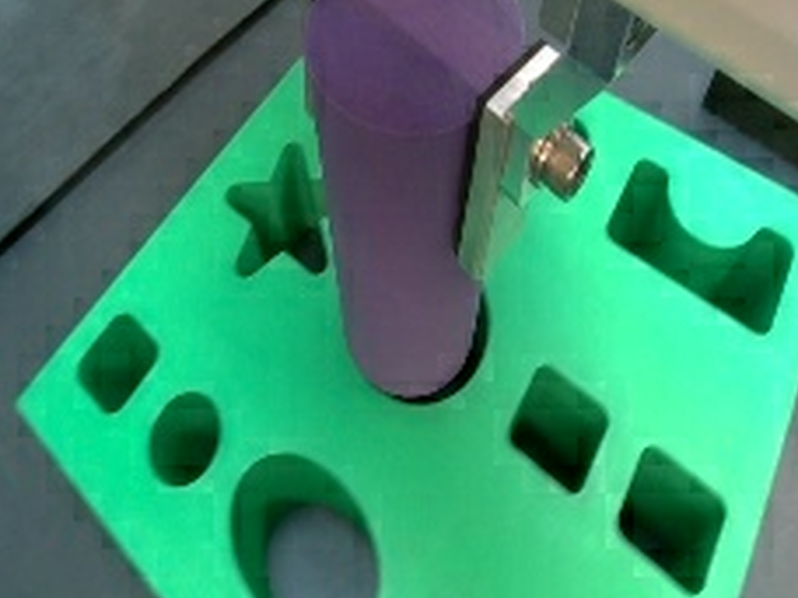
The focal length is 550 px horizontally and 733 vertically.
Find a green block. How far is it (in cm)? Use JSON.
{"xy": [586, 512], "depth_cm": 17.4}
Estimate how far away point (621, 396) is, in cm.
18.8
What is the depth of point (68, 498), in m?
0.241
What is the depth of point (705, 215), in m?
0.215
